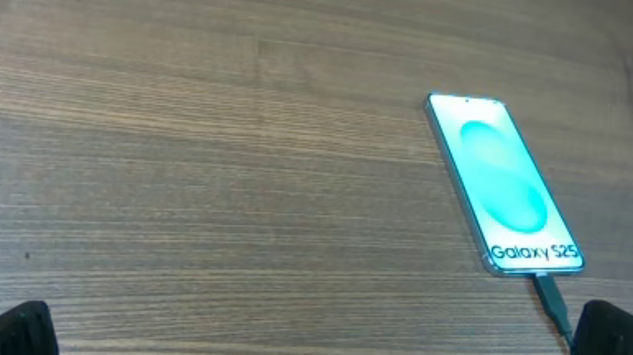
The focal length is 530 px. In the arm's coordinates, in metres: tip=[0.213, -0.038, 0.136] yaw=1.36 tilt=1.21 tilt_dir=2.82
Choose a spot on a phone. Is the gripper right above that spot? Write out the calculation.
Phone: at (526, 245)
Spot straight below the gripper: below the image
Gap right in the image ≈ 0.179 m
Gap up in the image ≈ 0.134 m
Image right, in the arm's axes = (cos(yaw), sin(yaw)) = (cos(1.36), sin(1.36)) = (0.209, 0.978)
Image up, in the arm's axes = (-sin(yaw), cos(yaw)) = (-0.978, 0.209)
Move = gap right · image right + gap up · image up = 0.179 · (0.209, 0.978) + 0.134 · (-0.978, 0.209) = (-0.094, 0.203) m
Target = tip + move = (0.213, -0.038) + (-0.094, 0.203) = (0.119, 0.165) m
Distance to move = √((-0.094)² + 0.203²) = 0.224 m
Lined up (within 0.02 m)? 0.224 ≥ 0.02, so no
